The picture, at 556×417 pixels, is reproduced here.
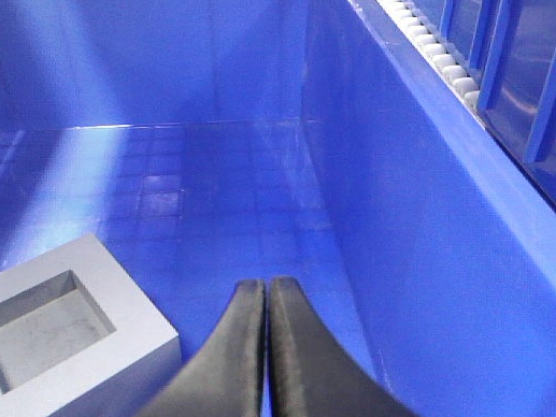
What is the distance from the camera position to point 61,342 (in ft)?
0.84

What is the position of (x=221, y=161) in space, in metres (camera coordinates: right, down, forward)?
(-0.053, -0.044, 0.492)

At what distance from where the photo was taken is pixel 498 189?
0.595 ft

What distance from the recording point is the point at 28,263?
0.27 m

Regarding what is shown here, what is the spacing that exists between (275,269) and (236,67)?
231 mm

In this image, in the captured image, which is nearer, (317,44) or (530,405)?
(530,405)

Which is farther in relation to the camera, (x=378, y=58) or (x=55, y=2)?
(x=55, y=2)

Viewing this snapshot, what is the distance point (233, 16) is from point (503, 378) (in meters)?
0.40

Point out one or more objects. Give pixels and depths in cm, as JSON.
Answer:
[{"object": "blue bin", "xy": [402, 213], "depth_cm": 26.0}]

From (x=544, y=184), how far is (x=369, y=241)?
0.743 feet

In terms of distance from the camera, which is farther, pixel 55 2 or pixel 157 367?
pixel 55 2

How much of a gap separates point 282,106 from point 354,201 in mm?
226

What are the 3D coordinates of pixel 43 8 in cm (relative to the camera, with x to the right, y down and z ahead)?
(-20.9, -17.9, 46.4)

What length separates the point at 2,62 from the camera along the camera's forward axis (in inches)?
19.34

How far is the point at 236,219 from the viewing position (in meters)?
0.42

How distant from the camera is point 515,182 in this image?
0.18 m

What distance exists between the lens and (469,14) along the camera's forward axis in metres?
0.63

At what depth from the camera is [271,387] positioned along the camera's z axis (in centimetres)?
10.5
